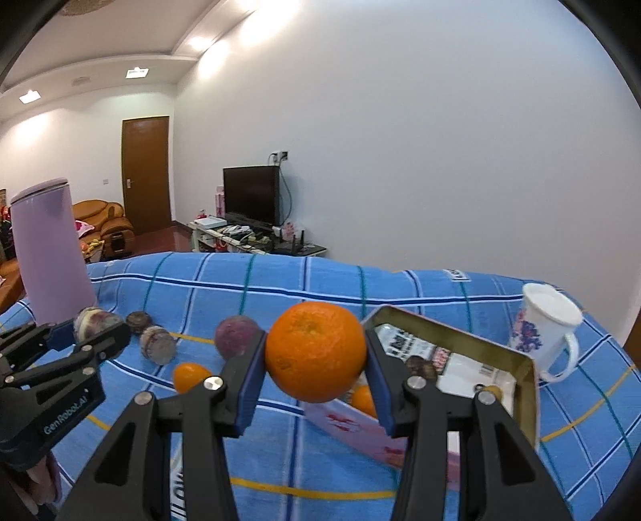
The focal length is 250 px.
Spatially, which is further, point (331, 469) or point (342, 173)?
point (342, 173)

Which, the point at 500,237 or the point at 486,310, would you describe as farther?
the point at 500,237

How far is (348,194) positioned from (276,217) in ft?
1.88

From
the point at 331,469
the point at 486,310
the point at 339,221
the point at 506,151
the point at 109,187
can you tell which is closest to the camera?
the point at 331,469

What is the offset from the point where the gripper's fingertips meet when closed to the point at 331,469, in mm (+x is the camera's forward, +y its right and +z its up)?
(10, 12, -108)

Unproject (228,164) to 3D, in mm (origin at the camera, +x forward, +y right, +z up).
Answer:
(2250, -869, 1138)

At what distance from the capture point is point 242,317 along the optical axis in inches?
9.71

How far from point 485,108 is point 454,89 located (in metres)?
0.19

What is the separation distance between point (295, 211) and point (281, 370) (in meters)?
1.76

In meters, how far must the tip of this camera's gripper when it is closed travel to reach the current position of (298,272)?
0.21

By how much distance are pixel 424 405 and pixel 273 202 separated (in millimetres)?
1763

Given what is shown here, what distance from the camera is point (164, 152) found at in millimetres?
3425

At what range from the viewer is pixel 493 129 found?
753 millimetres

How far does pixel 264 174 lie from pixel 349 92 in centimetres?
85.4

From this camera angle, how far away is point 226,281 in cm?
32.5

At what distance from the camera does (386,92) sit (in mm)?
1049

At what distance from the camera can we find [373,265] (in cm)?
145.5

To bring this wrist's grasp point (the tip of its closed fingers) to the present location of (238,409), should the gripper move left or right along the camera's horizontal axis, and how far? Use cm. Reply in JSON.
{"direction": "left", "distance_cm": 2.4}

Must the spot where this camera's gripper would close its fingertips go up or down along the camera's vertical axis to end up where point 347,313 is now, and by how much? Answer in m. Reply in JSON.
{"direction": "up", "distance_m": 0.019}

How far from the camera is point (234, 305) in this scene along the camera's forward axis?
30.7 centimetres

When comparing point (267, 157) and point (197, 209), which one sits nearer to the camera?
point (267, 157)

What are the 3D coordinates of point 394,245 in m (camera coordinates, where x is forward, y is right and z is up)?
(1.326, 0.454, 0.163)

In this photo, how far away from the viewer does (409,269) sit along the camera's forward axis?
51.20 inches

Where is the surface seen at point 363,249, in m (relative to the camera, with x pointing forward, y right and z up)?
(1.477, 0.307, 0.150)

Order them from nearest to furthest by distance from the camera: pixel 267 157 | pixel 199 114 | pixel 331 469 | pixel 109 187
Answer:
pixel 331 469 < pixel 267 157 < pixel 199 114 < pixel 109 187

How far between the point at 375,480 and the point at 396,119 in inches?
56.01

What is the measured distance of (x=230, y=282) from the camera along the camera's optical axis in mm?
326
